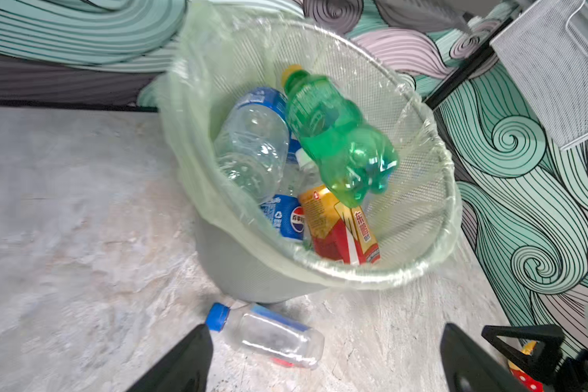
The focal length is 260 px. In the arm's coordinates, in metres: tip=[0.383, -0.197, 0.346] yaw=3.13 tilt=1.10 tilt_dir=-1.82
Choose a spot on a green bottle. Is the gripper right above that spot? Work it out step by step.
Green bottle: at (353, 155)
Where the gripper would land: (216, 360)
Error right in the picture: about 0.049 m
Error up in the picture: about 0.128 m
Picture right, in the arm's axes = (cos(yaw), sin(yaw)) = (cos(3.13), sin(3.13)) = (-1.000, 0.012)
Picture up, in the arm's axes = (-sin(yaw), cos(yaw)) = (-0.012, -1.000)
Move = error right * picture right + error up * picture up = 0.049 * (-1.000, 0.012) + 0.128 * (-0.012, -1.000) = (-0.051, -0.127) m
Goal = tip + move = (0.383, -0.197) + (-0.051, -0.127) = (0.332, -0.324) m
Length of the move = sqrt((-0.051)^2 + (-0.127)^2) = 0.137 m
Lined up (within 0.02 m)? 0.137 >= 0.02, so no
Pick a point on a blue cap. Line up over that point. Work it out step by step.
Blue cap: at (219, 311)
Where the gripper would land: (216, 360)
Error right in the picture: about -0.013 m
Error up in the picture: about 0.050 m
Picture right, in the arm's axes = (cos(yaw), sin(yaw)) = (cos(3.13), sin(3.13)) = (-1.000, 0.012)
Picture up, in the arm's axes = (-sin(yaw), cos(yaw)) = (-0.012, -1.000)
Move = error right * picture right + error up * picture up = -0.013 * (-1.000, 0.012) + 0.050 * (-0.012, -1.000) = (0.012, -0.050) m
Goal = tip + move = (0.383, -0.197) + (0.012, -0.050) = (0.395, -0.247) m
Length of the move = sqrt(0.012^2 + (-0.050)^2) = 0.051 m
Lined up to begin with (within 0.02 m)? 0.051 >= 0.02, so no
